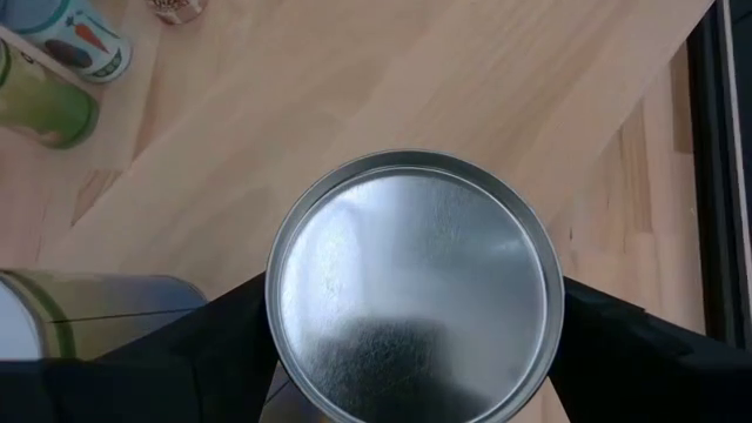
Prompt: If a tool sits on the right side of the silvery-topped can at pixel (61, 25) in the camera's view and pushes it sideways, will the silvery-topped can at pixel (61, 25) move away from the gripper?
Response: Yes.

Prompt: Using screen coordinates where y increases downward, is the dy needed to move a cursor from the green-labelled can at pixel (48, 109) to the silvery-topped can at pixel (61, 25) negative or positive?
Response: Negative.

